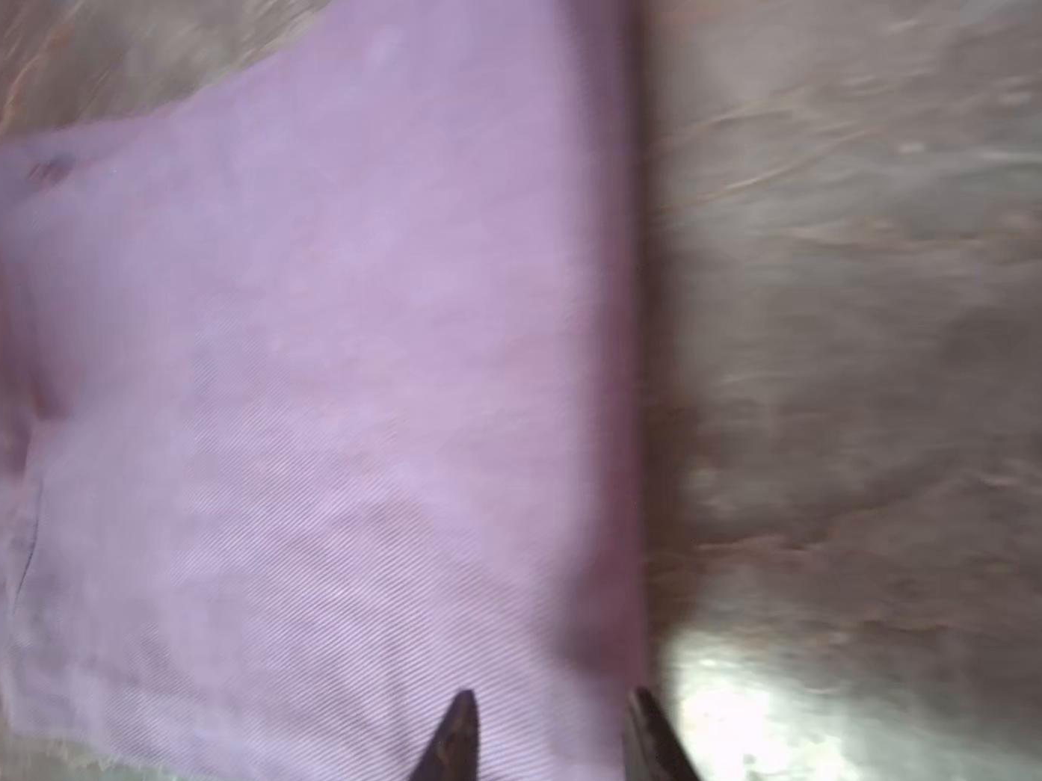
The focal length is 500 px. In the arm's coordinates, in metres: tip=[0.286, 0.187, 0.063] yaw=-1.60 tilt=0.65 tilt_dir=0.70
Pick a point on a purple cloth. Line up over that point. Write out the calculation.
Purple cloth: pixel (247, 331)
Spot straight below the gripper: (623, 630)
Gap right in the image ≈ -0.118 m
Gap up in the image ≈ 0.084 m
Image right, in the arm's axes = (cos(yaw), sin(yaw)) = (cos(-1.60), sin(-1.60)) = (-0.029, -1.000)
Image up, in the arm's axes = (-sin(yaw), cos(yaw)) = (1.000, -0.029)
Move = gap right × image right + gap up × image up = -0.118 × (-0.029, -1.000) + 0.084 × (1.000, -0.029) = (0.087, 0.116) m
New position = tip + move = (0.286, 0.187) + (0.087, 0.116) = (0.373, 0.303) m
Distance to move = √(0.087² + 0.116²) = 0.145 m
Already lined up (within 0.02 m)? 0.145 ≥ 0.02, so no
